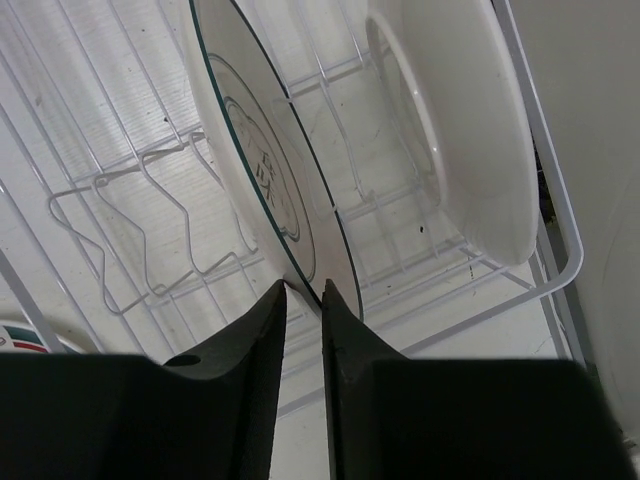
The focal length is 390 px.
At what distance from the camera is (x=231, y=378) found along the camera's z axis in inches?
2.39

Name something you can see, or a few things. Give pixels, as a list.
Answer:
- plain white dish (460, 130)

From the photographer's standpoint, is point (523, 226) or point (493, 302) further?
point (493, 302)

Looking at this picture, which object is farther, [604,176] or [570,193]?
[570,193]

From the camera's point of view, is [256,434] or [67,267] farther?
[67,267]

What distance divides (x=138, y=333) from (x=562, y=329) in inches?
15.69

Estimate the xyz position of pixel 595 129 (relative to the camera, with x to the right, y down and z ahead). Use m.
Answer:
(0.223, -0.094, 0.313)

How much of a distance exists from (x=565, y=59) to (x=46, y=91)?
0.406 meters

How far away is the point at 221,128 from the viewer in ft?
0.413

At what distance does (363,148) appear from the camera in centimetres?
32.7

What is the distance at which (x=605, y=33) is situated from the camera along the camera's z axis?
273mm

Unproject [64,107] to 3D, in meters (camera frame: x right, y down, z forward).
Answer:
(-0.194, -0.105, 0.294)

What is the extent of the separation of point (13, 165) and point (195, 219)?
0.463ft

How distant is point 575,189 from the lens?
35.8 cm

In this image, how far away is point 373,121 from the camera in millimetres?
323

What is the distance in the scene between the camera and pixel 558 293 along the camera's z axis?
379 mm

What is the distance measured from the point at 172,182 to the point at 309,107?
126 millimetres

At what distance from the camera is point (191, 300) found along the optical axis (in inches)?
13.08
